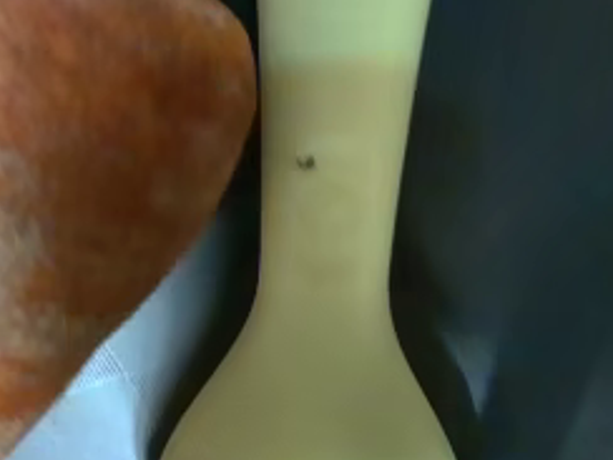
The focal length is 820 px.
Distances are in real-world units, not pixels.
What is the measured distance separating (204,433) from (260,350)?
1.1 centimetres

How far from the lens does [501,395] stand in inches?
3.44

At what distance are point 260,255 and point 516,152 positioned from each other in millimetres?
26

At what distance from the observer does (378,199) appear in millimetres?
76

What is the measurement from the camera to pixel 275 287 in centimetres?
8.0

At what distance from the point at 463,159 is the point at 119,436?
51 millimetres

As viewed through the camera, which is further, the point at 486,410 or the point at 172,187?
the point at 486,410

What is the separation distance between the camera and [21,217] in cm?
5.6

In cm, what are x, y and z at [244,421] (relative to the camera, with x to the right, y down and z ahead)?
(-0.6, 2.0, 8.3)

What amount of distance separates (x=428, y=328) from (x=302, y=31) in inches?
1.34

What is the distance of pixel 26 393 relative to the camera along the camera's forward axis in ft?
0.215

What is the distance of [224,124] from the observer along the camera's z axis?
0.200 feet

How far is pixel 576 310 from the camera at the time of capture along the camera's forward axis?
0.082m

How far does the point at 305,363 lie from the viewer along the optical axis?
8.0 cm

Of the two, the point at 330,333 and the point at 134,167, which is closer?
the point at 134,167

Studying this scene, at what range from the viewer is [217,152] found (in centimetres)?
6.1

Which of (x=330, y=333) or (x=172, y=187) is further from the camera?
(x=330, y=333)

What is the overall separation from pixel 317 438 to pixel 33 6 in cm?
4.8

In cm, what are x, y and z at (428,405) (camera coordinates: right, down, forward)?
(1.3, 1.9, 8.7)

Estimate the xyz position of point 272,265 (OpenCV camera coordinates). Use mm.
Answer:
(-3, 3, 79)

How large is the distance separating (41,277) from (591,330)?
54mm
